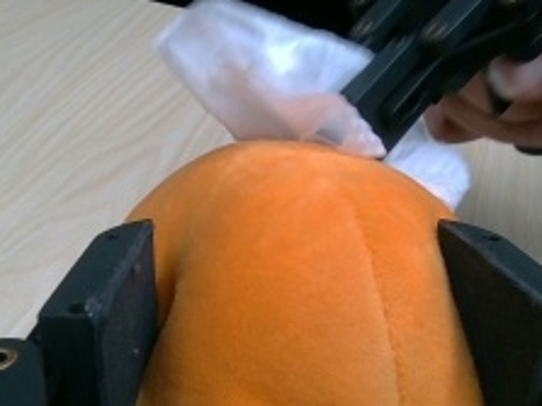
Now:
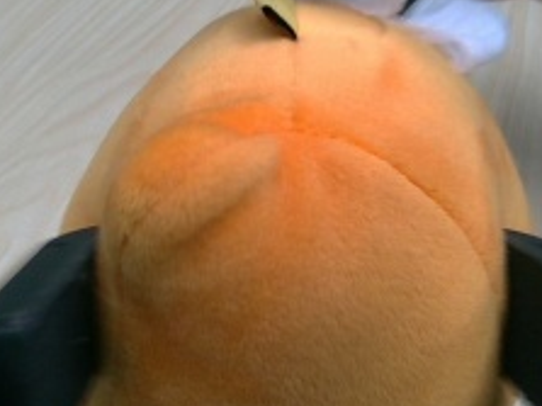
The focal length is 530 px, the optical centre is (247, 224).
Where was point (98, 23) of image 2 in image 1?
[112, 101]
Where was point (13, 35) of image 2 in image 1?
[34, 109]
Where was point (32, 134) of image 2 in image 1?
[54, 200]
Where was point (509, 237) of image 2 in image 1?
on the gripper
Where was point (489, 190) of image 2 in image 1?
moved
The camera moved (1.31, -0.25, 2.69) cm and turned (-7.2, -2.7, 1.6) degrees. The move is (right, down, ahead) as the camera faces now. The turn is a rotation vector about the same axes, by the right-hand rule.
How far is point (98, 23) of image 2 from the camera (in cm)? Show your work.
Same point in image 1: (112, 101)
Lens distortion: small
With the camera's turn undone = (112, 101) rotated by (7.2, 2.7, -1.6) degrees = (129, 34)
Shift in x = 129 - 98 = 31 px
Pixels from centre = 129 - 247 = -118 px
Depth = (focal length · move right - pixels from centre · move ahead) / shift = (530 · 1.31 - (-118) · 2.69) / 31 = (694.3 - (-317.42)) / 31 = 1011.72 / 31 = 32.6 cm
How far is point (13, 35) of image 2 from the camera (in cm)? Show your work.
Same point in image 1: (34, 109)
Lens distortion: small
With the camera's turn undone = (34, 109) rotated by (7.2, 2.7, -1.6) degrees = (52, 46)
Shift in x = 52 - 13 = 39 px
Pixels from centre = 52 - 247 = -195 px
Depth = (focal length · move right - pixels from centre · move ahead) / shift = (530 · 1.31 - (-195) · 2.69) / 39 = (694.3 - (-524.55)) / 39 = 1218.85 / 39 = 31.3 cm
